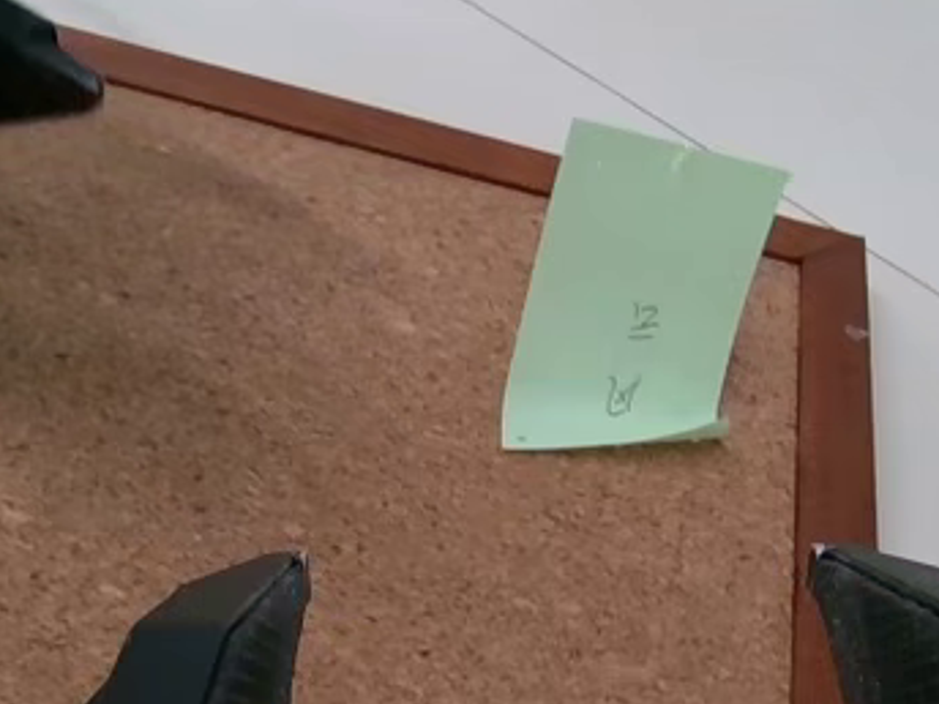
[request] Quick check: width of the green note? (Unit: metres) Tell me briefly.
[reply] Just about 0.047m.
